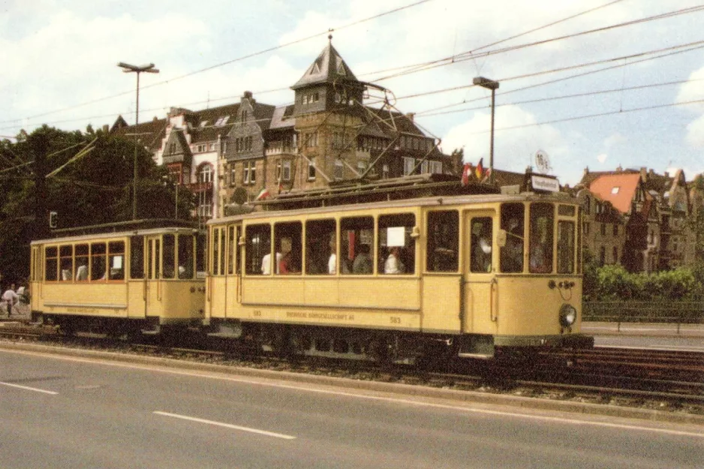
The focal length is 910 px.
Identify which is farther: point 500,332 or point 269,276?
point 269,276

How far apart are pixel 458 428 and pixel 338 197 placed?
747 cm

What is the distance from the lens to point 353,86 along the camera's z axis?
61.7 ft

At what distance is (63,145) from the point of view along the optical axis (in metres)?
55.3

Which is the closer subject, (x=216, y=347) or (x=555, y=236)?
(x=555, y=236)

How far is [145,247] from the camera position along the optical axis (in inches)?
878

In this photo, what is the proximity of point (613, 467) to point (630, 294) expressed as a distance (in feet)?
156

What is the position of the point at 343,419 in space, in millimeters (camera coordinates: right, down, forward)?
(-104, 2234, 11055)

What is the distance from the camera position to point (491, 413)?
11531 millimetres

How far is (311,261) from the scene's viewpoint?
17.2 metres

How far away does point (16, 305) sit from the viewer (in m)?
45.3

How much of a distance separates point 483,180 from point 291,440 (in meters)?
9.67

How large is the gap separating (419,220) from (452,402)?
355cm

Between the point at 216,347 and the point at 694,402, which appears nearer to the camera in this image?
the point at 694,402

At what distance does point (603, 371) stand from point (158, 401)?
24.9 ft

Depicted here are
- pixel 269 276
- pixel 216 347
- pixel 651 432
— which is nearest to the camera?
pixel 651 432

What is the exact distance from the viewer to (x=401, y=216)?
15359 mm

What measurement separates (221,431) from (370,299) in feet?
20.2

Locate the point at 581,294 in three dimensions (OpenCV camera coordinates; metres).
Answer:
(3.76, 0.99, 14.99)

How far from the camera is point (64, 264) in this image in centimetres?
2586

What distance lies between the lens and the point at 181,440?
951 cm

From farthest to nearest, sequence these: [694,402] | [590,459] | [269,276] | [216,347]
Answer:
[216,347] → [269,276] → [694,402] → [590,459]

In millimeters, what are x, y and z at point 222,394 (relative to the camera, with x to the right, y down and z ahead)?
(-1910, 2358, 13477)
